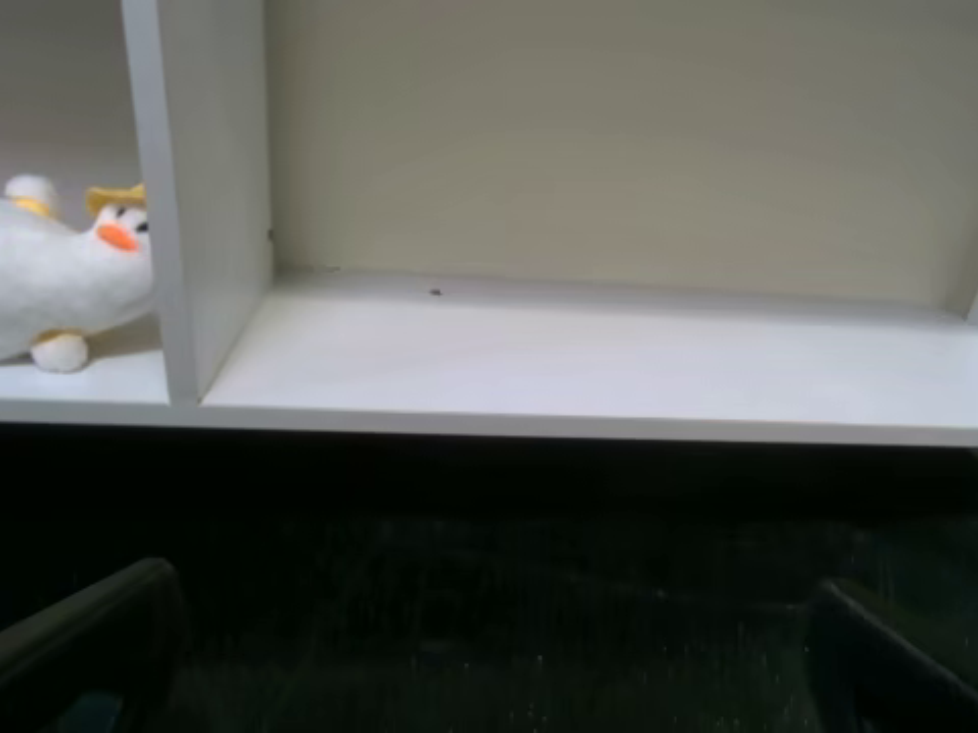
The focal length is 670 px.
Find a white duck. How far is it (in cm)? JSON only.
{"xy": [13, 284], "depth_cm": 28.8}
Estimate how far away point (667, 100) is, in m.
0.450
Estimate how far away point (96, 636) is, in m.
0.075
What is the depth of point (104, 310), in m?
0.307
